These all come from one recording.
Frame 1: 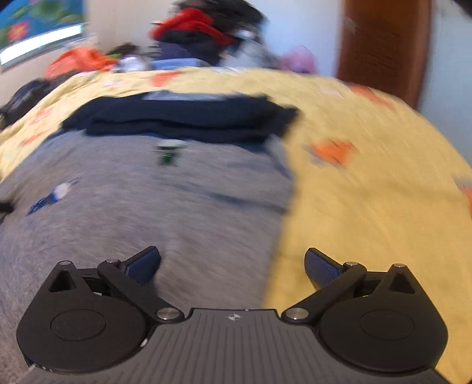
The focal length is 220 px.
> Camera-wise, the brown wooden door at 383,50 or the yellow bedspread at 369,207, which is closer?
the yellow bedspread
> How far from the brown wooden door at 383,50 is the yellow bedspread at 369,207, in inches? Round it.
94 inches
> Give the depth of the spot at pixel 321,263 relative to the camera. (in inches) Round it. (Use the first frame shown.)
4 inches
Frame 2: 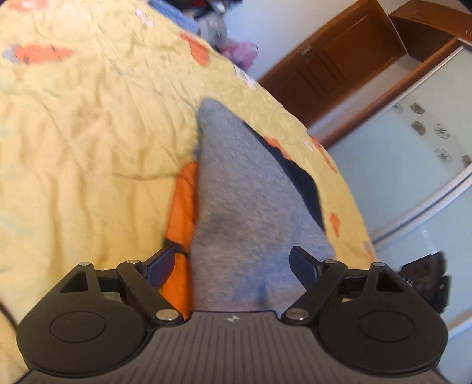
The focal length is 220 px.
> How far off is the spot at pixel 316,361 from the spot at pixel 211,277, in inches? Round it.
4 inches
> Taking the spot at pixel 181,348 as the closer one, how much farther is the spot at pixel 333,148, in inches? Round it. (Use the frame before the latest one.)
8 inches
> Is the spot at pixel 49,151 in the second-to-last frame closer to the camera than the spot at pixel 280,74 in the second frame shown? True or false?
true
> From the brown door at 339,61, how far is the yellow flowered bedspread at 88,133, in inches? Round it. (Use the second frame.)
105 inches
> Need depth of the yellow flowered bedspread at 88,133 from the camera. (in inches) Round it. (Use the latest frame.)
6 inches
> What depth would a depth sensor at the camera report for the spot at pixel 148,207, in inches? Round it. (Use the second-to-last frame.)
7 inches
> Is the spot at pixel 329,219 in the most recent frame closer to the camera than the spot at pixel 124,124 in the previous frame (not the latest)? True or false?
false
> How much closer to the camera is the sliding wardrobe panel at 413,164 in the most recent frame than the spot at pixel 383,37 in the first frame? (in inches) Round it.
17 inches
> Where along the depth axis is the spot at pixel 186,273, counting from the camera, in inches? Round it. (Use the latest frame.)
6 inches
